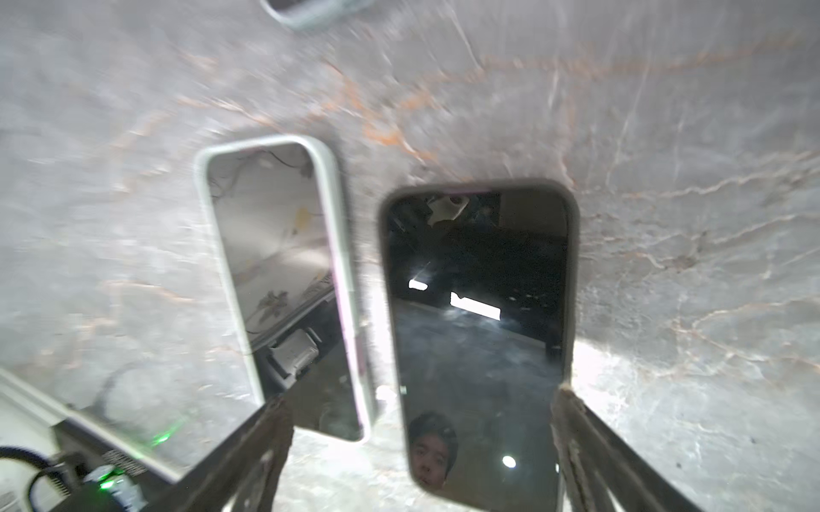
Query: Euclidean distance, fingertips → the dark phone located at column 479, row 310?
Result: roughly 4.3 cm
